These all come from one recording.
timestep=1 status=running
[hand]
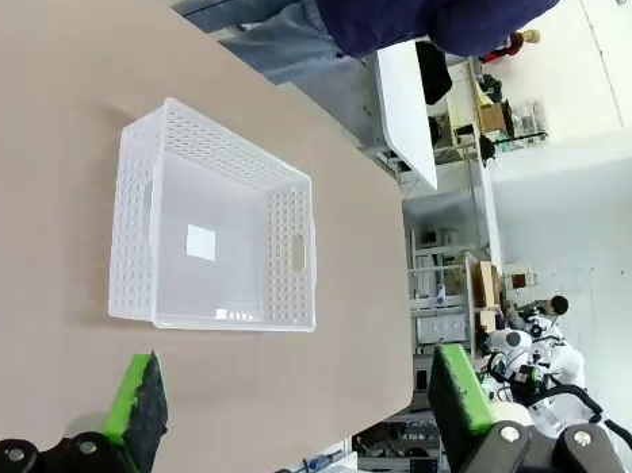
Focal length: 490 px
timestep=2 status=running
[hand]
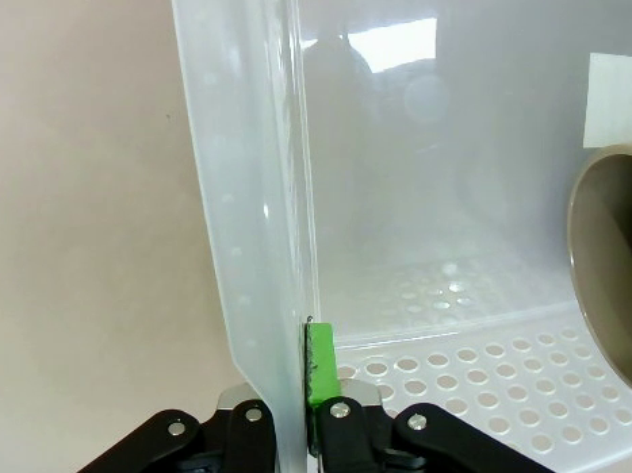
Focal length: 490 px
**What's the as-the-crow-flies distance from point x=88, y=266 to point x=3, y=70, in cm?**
~10.5 centimetres

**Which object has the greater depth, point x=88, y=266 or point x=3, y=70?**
Point x=88, y=266

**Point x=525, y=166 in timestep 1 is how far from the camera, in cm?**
~400.6 centimetres

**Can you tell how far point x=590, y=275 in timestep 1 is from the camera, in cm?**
~393.4 centimetres

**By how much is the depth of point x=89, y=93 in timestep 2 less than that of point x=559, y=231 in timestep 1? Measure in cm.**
387.9 centimetres

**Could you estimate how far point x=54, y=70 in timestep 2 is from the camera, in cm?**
~18.4 centimetres

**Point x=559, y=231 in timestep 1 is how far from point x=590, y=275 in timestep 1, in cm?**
~48.9 centimetres

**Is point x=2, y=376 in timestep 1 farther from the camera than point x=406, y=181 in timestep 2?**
Yes

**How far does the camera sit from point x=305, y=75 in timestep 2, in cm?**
~18.7 centimetres

